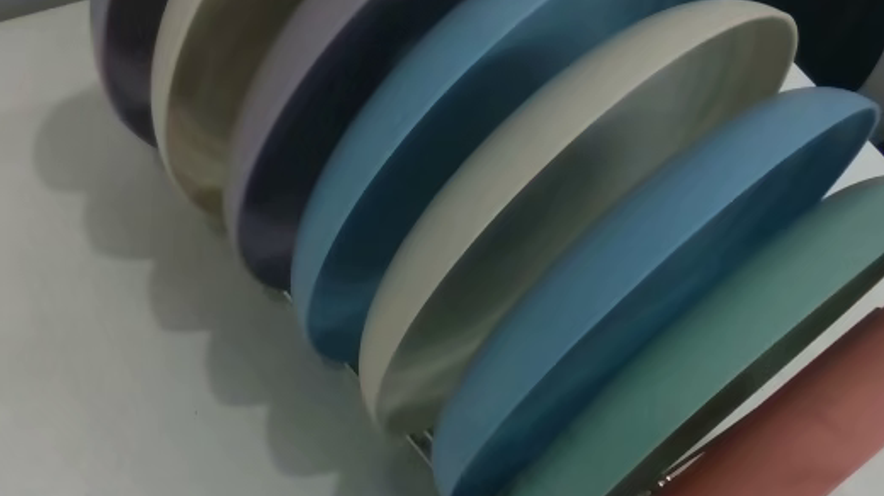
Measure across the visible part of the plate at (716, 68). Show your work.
Physical size ≈ 16.4 cm
Opposite edges: (360, 378), (748, 2)
Size in pixels = √((748 - 360)² + (378 - 2)²) = 540 px
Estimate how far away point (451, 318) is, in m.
0.402
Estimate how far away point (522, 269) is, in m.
0.403
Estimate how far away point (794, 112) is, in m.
0.292
